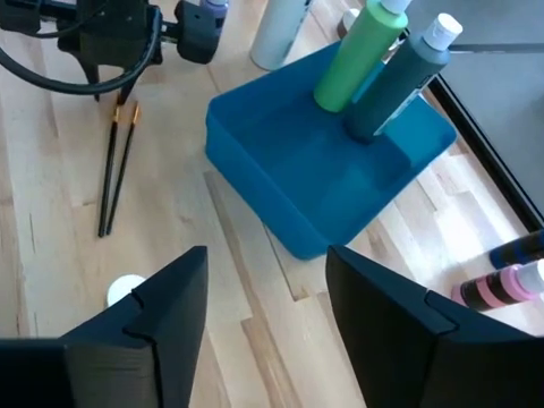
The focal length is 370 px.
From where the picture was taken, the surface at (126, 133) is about 38 cm away.
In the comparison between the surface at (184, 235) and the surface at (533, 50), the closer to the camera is the surface at (184, 235).
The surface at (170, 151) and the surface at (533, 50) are 325 cm apart.
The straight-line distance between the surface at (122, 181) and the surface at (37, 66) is 17 cm.
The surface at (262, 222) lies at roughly 38 cm from the camera.
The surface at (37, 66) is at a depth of 38 cm.
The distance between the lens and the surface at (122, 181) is 35 cm.
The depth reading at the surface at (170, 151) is 39 cm.
